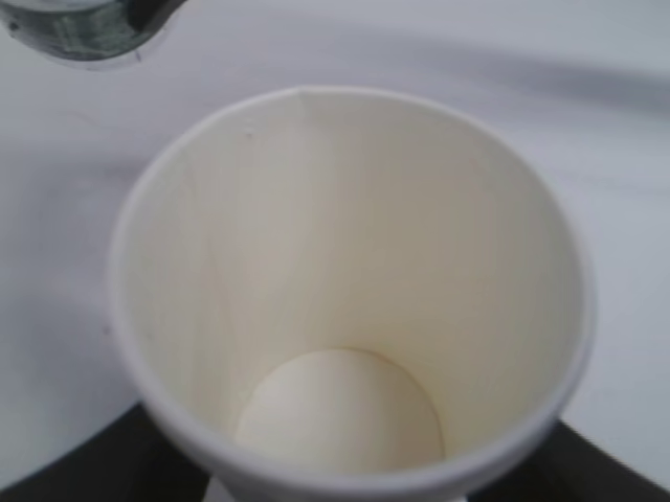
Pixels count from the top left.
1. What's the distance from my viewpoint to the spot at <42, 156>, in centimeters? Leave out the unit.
28.1
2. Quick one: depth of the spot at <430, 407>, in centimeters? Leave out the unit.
16.2
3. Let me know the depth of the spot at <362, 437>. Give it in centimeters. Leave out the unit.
15.7
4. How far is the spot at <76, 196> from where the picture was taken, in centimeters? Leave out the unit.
25.6
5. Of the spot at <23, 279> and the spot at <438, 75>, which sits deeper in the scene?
spot at <438, 75>
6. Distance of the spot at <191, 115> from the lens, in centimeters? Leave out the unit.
31.6
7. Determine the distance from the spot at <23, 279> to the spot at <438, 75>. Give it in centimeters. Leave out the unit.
28.1
